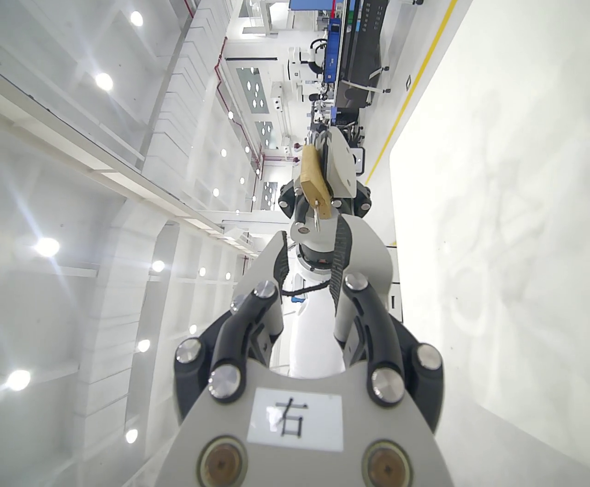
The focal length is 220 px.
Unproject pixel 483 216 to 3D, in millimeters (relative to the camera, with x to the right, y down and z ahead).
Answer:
(266, -17, 312)

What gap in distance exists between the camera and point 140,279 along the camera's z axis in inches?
131.82

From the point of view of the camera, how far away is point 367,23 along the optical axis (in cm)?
234.1

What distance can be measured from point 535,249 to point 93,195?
12.987ft

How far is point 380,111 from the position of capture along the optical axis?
10.729ft

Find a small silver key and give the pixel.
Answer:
(316, 221)

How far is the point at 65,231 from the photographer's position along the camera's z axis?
2.446m

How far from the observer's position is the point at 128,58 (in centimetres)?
319.4

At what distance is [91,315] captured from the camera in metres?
2.713

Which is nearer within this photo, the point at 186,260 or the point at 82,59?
the point at 82,59

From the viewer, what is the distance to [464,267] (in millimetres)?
350

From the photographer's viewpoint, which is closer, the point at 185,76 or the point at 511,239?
the point at 511,239

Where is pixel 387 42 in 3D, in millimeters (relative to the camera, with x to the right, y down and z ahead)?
(1207, -2564, 2947)

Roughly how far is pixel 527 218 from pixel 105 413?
15.557 feet

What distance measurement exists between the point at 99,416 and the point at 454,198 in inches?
183.14

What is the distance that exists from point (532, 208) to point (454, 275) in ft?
0.575

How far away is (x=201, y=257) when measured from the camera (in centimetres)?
497.6

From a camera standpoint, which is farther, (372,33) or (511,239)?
(372,33)
